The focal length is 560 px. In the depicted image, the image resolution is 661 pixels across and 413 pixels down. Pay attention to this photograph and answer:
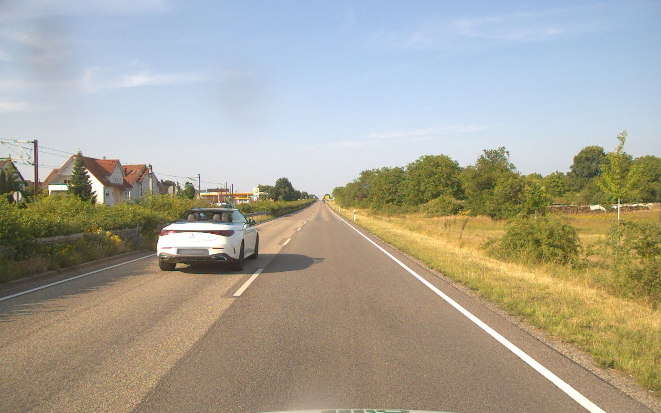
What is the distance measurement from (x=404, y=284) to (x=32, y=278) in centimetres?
698

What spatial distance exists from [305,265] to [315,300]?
5064mm

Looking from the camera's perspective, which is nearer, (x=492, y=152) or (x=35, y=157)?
(x=35, y=157)

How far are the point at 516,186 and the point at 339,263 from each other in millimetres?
37583

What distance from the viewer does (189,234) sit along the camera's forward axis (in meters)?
10.7

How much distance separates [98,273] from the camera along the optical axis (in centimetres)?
1195

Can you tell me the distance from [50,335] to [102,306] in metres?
1.71

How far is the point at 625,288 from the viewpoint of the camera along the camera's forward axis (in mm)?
13091

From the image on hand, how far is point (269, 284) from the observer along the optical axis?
34.3 ft

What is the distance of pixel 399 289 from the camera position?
1006 cm

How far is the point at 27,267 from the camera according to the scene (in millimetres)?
10482

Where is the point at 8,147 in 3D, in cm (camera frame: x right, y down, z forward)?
(-2623, -426, 4449)

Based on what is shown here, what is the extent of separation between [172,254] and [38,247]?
2.98 metres

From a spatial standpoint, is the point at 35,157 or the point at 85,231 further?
the point at 35,157

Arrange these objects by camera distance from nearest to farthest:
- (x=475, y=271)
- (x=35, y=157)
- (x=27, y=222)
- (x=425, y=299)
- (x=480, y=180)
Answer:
(x=425, y=299)
(x=27, y=222)
(x=475, y=271)
(x=35, y=157)
(x=480, y=180)

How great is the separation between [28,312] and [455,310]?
603 cm

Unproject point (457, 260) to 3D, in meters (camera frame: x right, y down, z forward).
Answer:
(3.46, 1.55, 15.80)

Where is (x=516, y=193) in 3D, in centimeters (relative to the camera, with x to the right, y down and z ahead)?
(1633, -79, 5027)

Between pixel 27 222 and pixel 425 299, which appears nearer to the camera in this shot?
pixel 425 299

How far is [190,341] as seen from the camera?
20.0 feet

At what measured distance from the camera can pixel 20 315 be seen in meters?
7.47

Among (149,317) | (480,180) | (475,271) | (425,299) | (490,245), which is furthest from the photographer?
(480,180)

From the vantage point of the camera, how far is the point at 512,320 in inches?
295
